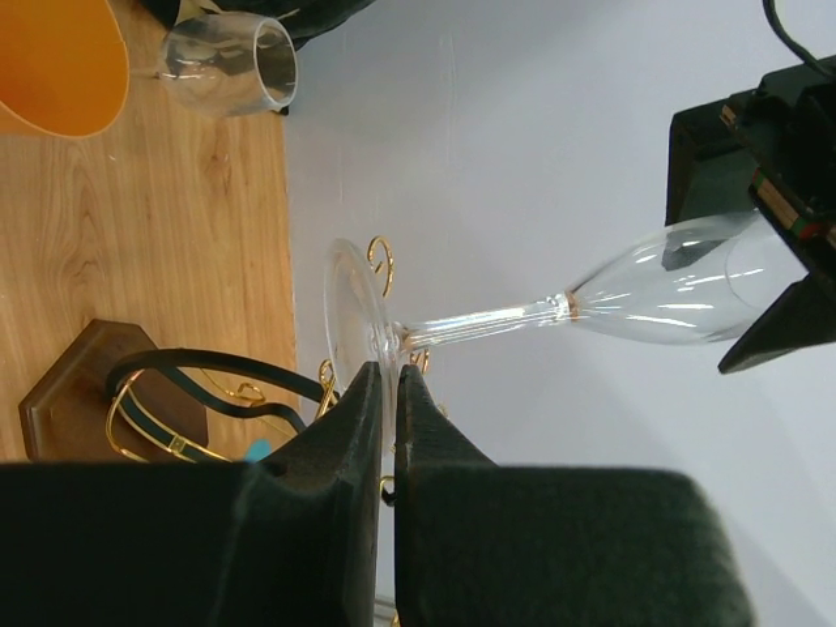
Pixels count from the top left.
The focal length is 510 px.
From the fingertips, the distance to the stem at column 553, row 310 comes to 7.1 cm.
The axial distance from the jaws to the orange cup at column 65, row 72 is 18.0 cm.
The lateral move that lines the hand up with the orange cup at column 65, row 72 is 17.4 cm left.
